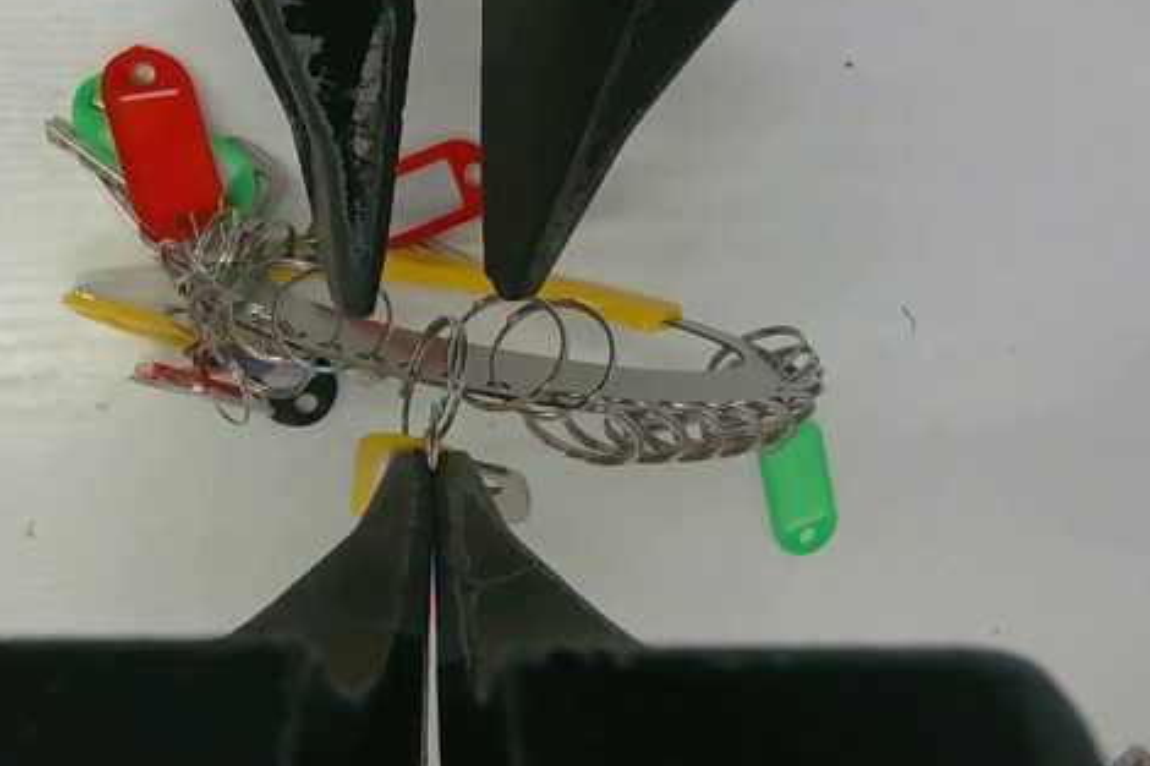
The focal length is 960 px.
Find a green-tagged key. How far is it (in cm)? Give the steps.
Position in the image: (798, 488)
Edge pixels: (767, 495), (830, 483)
Size in pixels = sqrt((830 - 767)^2 + (495 - 483)^2) = 64 px
True size ≈ 2.1 cm
Depth = focal length * true size / size in pixels = 960 * 2.1 / 64 = 31.5 cm
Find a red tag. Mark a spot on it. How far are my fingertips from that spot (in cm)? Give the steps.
Where the fingertips would meet: pixel (435, 471), depth ≈ 14.9 cm
Red tag: pixel (145, 89), depth ≈ 22.8 cm
Forward = object depth - fingertip depth = 22.8 - 14.9 = 7.9 cm
Right of the fingertips ≈ -7.1 cm
Down from the fingertips ≈ -8.2 cm
Straight-line distance = sqrt(forward^2 + right^2 + down^2) = sqrt(7.9^2 + (-7.1)^2 + (-8.2)^2) = 13.4 cm
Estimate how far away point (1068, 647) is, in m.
0.345
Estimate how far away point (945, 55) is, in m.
0.278
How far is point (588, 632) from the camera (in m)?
0.081
